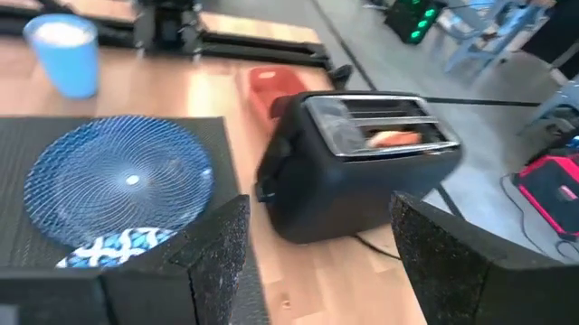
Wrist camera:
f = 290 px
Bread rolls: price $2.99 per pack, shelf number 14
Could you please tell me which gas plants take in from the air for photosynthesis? Carbon dioxide
What is the depth value of the spot at <419, 71>? Reply in plain English. The depth is 2.810 m.
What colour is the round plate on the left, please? The round plate is blue.
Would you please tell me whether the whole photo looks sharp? No, the photo looks rather soft and blurry, especially in the background.
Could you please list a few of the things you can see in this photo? Toaster, plate, cup, cloth, dark mat
Which one is more distant from the lens: the spot at <352, 166> or the spot at <157, 219>? Reply in plain English. The farther one is the spot at <157, 219>.
How much more distant than the spot at <400, 137> is the spot at <354, 263>? Reply in plain English. 0.088 m farther.
What's the distance from my viewpoint to the spot at <125, 141>? Reply in plain English. It's 0.428 m away.
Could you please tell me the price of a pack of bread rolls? $2.99 per pack
